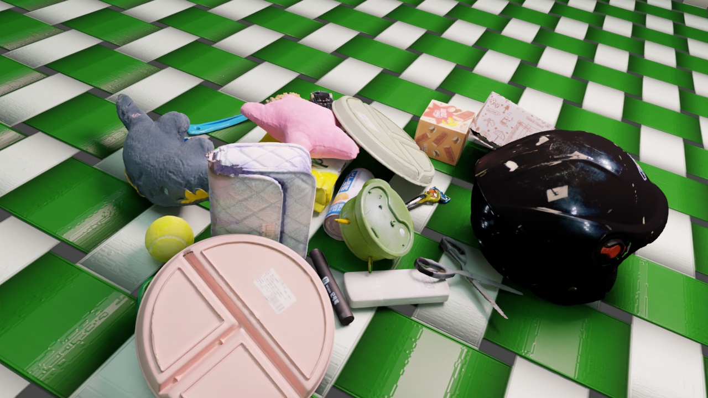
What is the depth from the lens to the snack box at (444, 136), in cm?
101.3
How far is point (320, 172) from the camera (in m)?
0.862
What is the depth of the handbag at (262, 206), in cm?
67.8
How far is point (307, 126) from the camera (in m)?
0.803
